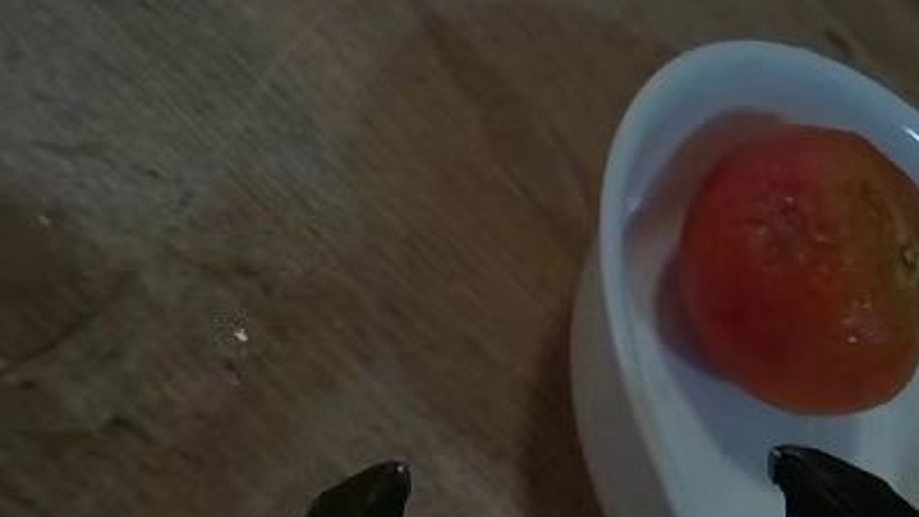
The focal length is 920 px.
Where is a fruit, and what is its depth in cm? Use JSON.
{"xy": [809, 244], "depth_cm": 18.0}
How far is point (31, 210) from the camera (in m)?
0.14
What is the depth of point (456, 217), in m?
0.19
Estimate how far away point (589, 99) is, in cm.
23.2
